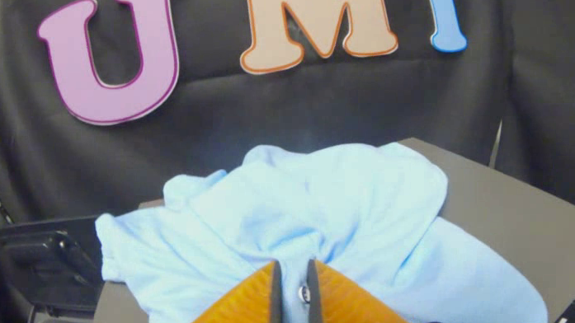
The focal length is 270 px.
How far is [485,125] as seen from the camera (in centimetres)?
68.0

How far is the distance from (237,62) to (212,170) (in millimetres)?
237

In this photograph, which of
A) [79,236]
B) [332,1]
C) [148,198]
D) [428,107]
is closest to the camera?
[79,236]

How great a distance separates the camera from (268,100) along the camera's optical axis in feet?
1.554

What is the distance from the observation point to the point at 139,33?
1.162ft

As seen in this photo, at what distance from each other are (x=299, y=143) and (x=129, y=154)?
0.335 m

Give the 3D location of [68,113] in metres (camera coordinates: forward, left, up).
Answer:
(0.387, 0.425, 0.105)

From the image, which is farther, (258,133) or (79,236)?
(258,133)

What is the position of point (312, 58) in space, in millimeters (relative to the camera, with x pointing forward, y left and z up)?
(454, -43, 212)

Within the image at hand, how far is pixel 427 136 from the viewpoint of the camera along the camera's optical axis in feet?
2.013

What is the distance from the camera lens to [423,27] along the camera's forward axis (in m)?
0.487

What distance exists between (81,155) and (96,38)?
0.261 metres

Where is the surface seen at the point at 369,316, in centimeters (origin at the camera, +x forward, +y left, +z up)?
(8.1, -3.0, -6.6)

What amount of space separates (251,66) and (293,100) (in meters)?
0.110

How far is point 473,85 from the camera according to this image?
599mm

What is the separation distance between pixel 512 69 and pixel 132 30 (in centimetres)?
111.2

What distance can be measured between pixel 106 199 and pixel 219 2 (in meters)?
0.490

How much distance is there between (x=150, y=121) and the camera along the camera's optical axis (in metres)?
0.441

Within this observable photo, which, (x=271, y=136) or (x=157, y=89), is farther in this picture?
(x=271, y=136)

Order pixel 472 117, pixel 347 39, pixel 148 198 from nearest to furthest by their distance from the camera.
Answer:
pixel 347 39 < pixel 148 198 < pixel 472 117

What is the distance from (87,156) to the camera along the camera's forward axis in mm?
432

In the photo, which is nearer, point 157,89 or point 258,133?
point 157,89

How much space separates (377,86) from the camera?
0.516 m
